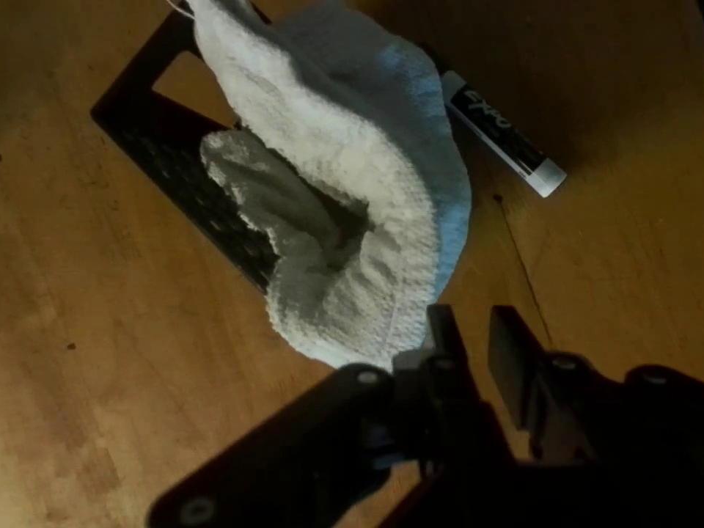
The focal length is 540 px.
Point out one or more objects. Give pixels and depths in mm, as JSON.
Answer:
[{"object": "black-and-white Expo marker", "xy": [501, 133], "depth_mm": 308}, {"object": "brown wooden bench", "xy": [652, 242], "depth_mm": 312}, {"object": "crumpled white terry cloth", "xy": [388, 191], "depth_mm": 185}]

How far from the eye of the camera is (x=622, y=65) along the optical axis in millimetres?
310

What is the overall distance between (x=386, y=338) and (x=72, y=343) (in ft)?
0.933

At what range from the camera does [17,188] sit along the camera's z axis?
1.256 ft

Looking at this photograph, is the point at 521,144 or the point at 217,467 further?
the point at 521,144

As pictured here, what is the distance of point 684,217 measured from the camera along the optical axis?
309 mm

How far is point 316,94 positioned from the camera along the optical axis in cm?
18.1

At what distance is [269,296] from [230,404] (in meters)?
0.182

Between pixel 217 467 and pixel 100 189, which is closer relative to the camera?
pixel 217 467

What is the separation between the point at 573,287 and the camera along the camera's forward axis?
322mm

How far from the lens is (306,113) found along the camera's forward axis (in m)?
0.188

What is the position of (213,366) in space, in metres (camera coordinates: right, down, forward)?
(-0.092, 0.069, 0.365)

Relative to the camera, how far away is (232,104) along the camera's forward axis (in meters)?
0.212

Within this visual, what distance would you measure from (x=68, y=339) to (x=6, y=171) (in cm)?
12.4

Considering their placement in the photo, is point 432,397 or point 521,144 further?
point 521,144

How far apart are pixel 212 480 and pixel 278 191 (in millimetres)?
201

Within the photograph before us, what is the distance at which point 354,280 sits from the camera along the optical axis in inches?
7.78

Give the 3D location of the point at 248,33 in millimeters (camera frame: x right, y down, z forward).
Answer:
(-35, -79, 185)
